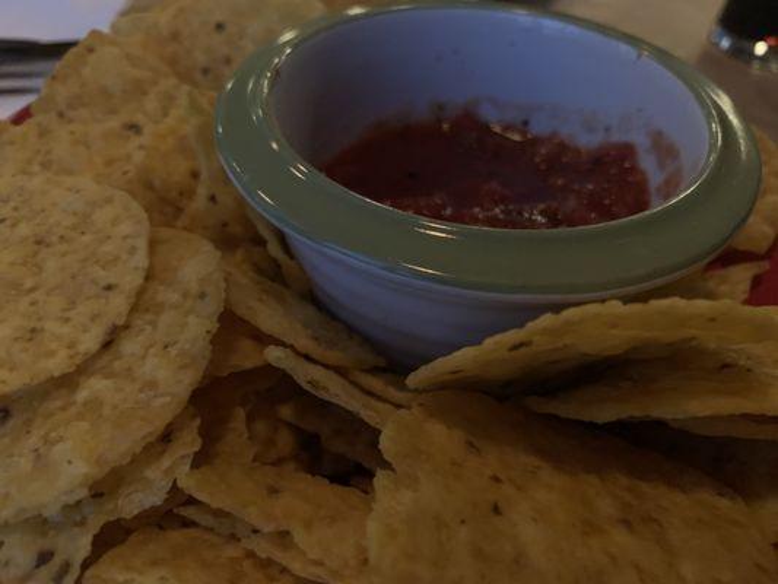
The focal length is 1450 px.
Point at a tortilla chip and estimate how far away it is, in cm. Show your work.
Position in the image: (289, 508)
Edges: (193, 470), (364, 538)
Size in pixels = √((364 − 193)² + (538 − 470)²) = 184 px
True size ≈ 3.0 cm
Distance = focal length × true size / size in pixels = 1450 × 3.0 / 184 = 23.6 cm
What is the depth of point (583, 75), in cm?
29.5
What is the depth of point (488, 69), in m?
0.300
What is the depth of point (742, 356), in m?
0.241
